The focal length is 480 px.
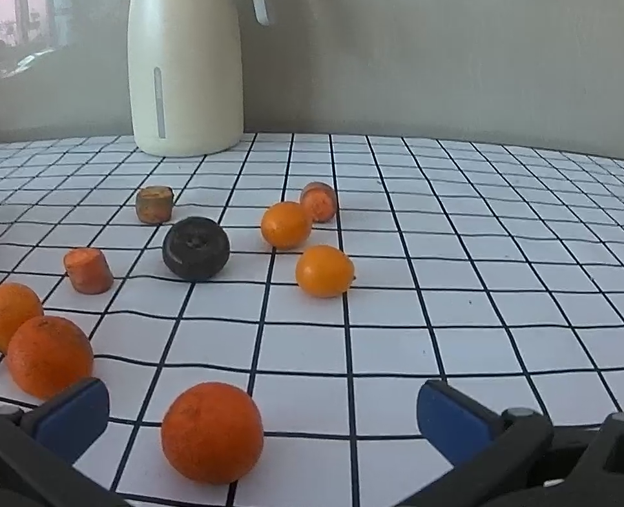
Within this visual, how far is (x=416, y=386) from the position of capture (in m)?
0.22

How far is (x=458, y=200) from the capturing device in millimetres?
432

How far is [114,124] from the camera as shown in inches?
24.88

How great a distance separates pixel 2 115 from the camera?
61.8 cm

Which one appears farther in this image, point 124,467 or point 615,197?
point 615,197

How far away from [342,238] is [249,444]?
21.4 centimetres

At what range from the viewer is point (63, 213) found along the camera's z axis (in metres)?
0.39

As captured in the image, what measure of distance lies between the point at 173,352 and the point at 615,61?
0.71 m

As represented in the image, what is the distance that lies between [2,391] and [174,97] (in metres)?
0.37

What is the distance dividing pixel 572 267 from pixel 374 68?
38.4 cm

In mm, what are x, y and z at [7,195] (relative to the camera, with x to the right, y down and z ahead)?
(-313, -63, 425)

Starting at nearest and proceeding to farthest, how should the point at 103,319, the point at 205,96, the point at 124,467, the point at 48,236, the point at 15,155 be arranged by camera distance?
1. the point at 124,467
2. the point at 103,319
3. the point at 48,236
4. the point at 205,96
5. the point at 15,155

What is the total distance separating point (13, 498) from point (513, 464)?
0.08 m

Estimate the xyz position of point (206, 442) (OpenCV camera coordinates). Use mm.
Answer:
(-36, 65, 154)

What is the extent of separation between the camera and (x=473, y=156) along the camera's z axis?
557mm

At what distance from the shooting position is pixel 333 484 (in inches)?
6.73

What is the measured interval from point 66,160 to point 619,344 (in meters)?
0.58

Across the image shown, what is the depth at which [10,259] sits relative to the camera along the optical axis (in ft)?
1.02

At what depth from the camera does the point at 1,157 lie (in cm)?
54.4

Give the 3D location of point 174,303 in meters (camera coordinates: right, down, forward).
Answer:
(-0.081, 0.029, 0.275)

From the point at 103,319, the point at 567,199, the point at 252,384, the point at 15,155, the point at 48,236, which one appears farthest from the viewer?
the point at 15,155

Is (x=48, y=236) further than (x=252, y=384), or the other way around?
(x=48, y=236)

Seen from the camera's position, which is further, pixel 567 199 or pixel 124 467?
pixel 567 199
